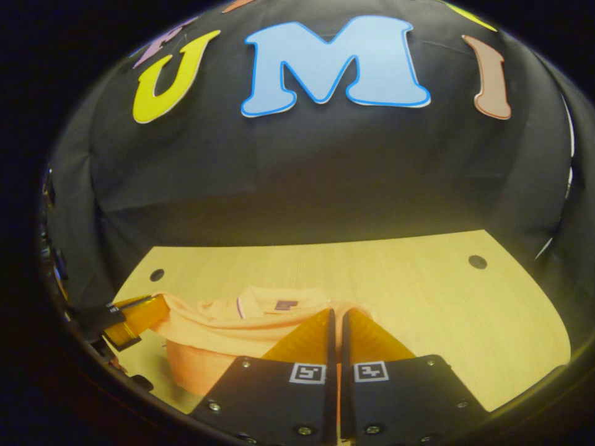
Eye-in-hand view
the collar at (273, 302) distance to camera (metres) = 0.340
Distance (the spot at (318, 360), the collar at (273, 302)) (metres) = 0.288
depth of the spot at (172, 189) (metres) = 0.445
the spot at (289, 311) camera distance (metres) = 0.317
